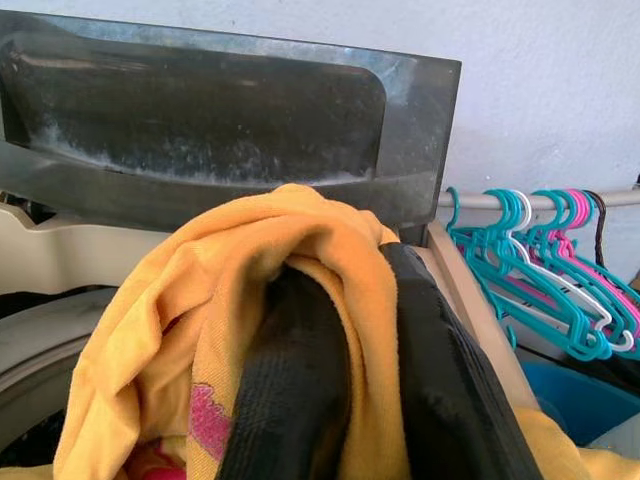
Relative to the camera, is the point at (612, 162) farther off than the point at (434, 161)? yes
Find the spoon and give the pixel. no spoon visible
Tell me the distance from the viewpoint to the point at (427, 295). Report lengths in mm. ~67mm
